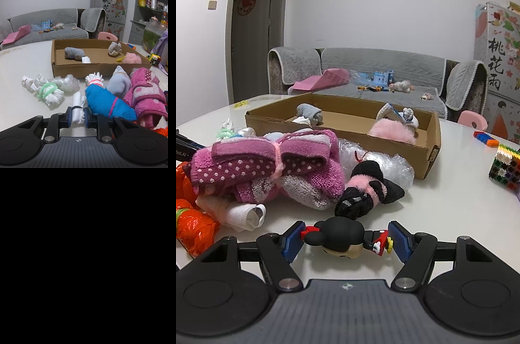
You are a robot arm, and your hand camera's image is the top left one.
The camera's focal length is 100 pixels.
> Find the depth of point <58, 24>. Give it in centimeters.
About 113.9 cm
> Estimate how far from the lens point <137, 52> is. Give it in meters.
About 0.336 m
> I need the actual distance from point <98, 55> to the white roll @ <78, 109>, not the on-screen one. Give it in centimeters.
About 28.2 cm
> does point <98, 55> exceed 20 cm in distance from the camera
Yes
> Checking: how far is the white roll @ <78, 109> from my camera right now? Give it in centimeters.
About 13.1 cm
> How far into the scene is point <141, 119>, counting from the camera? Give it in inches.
About 4.4 in
